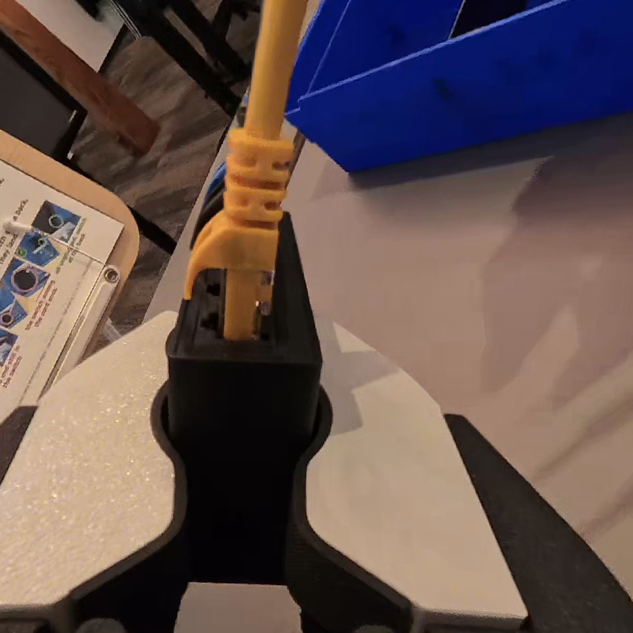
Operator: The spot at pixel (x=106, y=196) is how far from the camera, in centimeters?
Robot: I'd say 44.8 cm.
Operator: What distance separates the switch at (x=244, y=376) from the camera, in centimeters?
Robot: The switch at (x=244, y=376) sits about 7.9 cm away.
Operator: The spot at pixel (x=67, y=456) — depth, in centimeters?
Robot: Approximately 7.7 cm.
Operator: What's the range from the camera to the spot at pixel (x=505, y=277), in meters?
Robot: About 0.373 m.
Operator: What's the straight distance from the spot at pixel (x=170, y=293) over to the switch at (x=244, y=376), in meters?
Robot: roughly 0.586 m
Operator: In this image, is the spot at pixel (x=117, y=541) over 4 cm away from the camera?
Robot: Yes.
